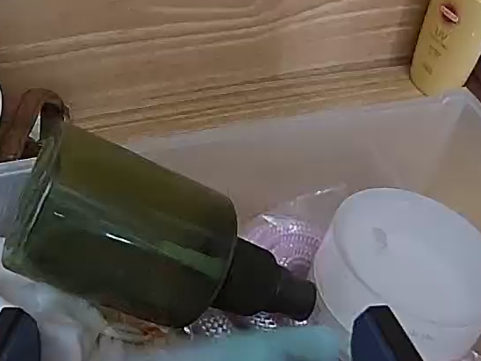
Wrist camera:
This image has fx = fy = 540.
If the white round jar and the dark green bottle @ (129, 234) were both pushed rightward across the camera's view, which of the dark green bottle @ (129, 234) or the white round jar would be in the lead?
the white round jar

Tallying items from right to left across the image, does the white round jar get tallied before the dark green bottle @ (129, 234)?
yes

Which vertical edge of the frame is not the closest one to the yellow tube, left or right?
left

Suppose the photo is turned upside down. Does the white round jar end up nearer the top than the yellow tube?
yes

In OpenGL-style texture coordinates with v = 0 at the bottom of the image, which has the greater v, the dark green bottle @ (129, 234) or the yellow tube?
the yellow tube

